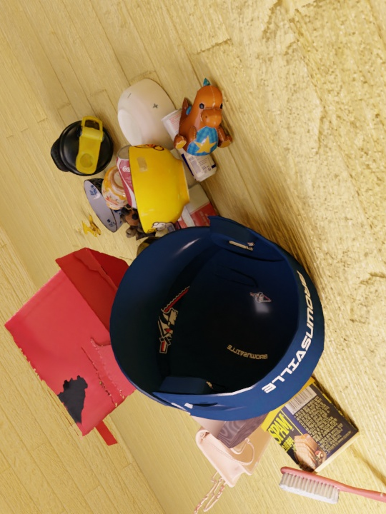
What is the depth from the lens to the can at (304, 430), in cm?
95.5
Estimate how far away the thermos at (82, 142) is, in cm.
118.5
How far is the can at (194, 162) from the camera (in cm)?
84.6
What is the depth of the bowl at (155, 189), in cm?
86.5
